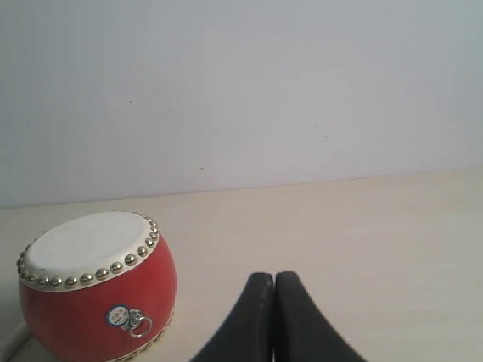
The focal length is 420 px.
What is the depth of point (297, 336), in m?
0.082
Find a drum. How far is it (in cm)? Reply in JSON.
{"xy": [97, 275], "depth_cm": 34.1}
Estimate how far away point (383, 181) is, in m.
0.692
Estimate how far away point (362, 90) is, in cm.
64.3
